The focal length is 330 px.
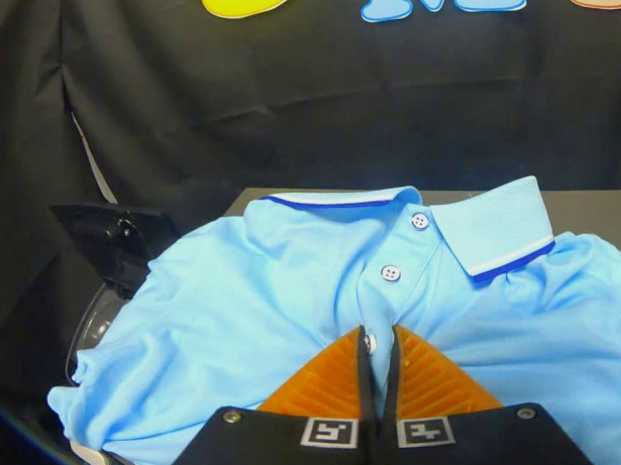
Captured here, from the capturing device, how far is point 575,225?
18.1 centimetres

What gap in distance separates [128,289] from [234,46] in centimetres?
66.0

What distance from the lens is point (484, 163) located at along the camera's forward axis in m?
0.698

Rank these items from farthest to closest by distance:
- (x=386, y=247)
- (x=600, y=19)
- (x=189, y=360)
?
1. (x=600, y=19)
2. (x=386, y=247)
3. (x=189, y=360)

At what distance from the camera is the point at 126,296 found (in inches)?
22.42

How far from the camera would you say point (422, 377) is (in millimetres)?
100

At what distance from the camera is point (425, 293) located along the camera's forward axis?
15.6 centimetres

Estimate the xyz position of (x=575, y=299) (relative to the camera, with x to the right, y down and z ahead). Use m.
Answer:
(0.126, 0.044, 0.122)

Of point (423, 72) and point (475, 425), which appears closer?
point (475, 425)

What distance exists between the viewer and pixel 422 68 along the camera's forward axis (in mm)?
597

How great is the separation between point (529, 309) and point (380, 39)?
691 mm

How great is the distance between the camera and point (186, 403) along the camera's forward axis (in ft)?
0.436

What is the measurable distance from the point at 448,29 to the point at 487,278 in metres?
0.646

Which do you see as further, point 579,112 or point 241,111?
point 241,111

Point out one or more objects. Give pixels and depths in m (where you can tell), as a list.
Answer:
- light blue polo shirt [296,303]: 0.173 m
- clear rounded window [106,272]

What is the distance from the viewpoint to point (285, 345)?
0.504ft

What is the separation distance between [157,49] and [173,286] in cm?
81.5

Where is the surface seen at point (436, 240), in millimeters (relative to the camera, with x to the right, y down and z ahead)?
(70, 6, 177)
